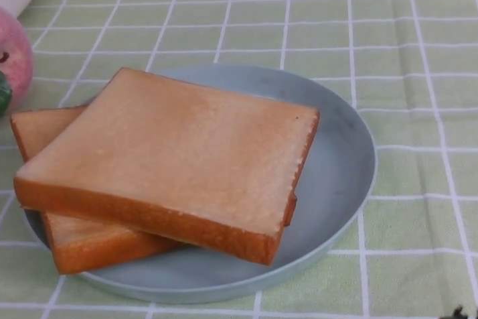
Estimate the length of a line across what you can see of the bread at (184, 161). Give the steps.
True size: about 11.5 cm
Edge pixels: (62, 132), (293, 187)
Apparent size = sqrt((293 - 62)^2 + (187 - 132)^2) = 237 px
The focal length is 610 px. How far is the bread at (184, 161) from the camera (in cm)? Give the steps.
Depth = focal length * true size / apparent size = 610 * 11.5 / 237 = 29.6 cm
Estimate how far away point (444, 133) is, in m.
0.353
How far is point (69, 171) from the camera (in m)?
0.272
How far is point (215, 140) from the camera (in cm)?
30.1
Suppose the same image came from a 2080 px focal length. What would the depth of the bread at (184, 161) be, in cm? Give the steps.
Depth = focal length * true size / apparent size = 2080 * 11.5 / 237 = 100.9 cm
